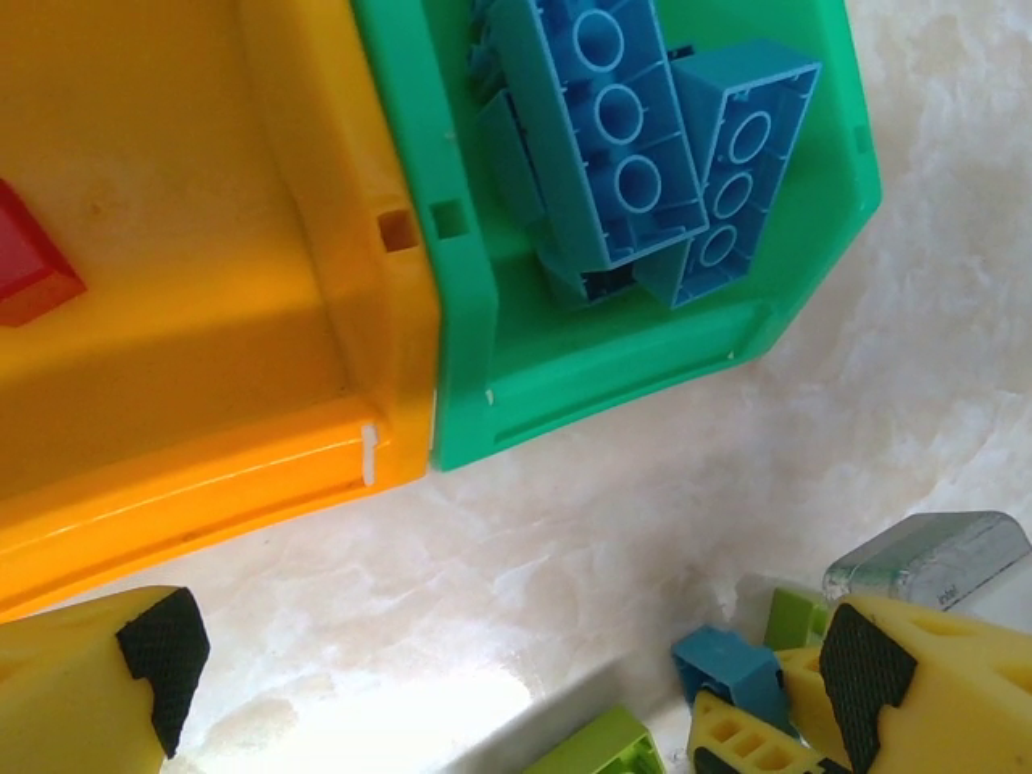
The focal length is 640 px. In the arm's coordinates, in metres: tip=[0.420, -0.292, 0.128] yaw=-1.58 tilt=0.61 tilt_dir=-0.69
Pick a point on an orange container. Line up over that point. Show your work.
Orange container: pixel (194, 323)
Where the gripper would land: (363, 505)
Gap right in the picture ≈ -0.047 m
Gap up in the picture ≈ 0.054 m
Picture right, in the arm's axes = (cos(yaw), sin(yaw)) = (cos(-1.58), sin(-1.58)) = (-0.009, -1.000)
Picture up, in the arm's axes = (-sin(yaw), cos(yaw)) = (1.000, -0.009)
Move = gap right × picture right + gap up × picture up = -0.047 × (-0.009, -1.000) + 0.054 × (1.000, -0.009) = (0.054, 0.047) m
New position = tip + move = (0.420, -0.292) + (0.054, 0.047) = (0.474, -0.245) m
Distance to move = √(0.054² + 0.047²) = 0.072 m
Already lined up (within 0.02 m)? 0.072 ≥ 0.02, so no
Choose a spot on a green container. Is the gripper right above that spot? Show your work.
Green container: pixel (645, 371)
Where the gripper would land: (363, 505)
Gap right in the picture ≈ 0.076 m
Gap up in the picture ≈ 0.042 m
Picture right, in the arm's axes = (cos(yaw), sin(yaw)) = (cos(-1.58), sin(-1.58)) = (-0.009, -1.000)
Picture up, in the arm's axes = (-sin(yaw), cos(yaw)) = (1.000, -0.009)
Move = gap right × picture right + gap up × picture up = 0.076 × (-0.009, -1.000) + 0.042 × (1.000, -0.009) = (0.041, -0.076) m
New position = tip + move = (0.420, -0.292) + (0.041, -0.076) = (0.461, -0.368) m
Distance to move = √(0.041² + (-0.076)²) = 0.086 m
Lined up (within 0.02 m)? 0.086 ≥ 0.02, so no
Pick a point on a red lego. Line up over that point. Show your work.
Red lego: pixel (33, 266)
Where the gripper would land: (363, 505)
Gap right in the picture ≈ -0.079 m
Gap up in the picture ≈ 0.061 m
Picture right, in the arm's axes = (cos(yaw), sin(yaw)) = (cos(-1.58), sin(-1.58)) = (-0.009, -1.000)
Picture up, in the arm's axes = (-sin(yaw), cos(yaw)) = (1.000, -0.009)
Move = gap right × picture right + gap up × picture up = -0.079 × (-0.009, -1.000) + 0.061 × (1.000, -0.009) = (0.062, 0.078) m
New position = tip + move = (0.420, -0.292) + (0.062, 0.078) = (0.482, -0.214) m
Distance to move = √(0.062² + 0.078²) = 0.100 m
Already lined up (within 0.02 m)? 0.100 ≥ 0.02, so no
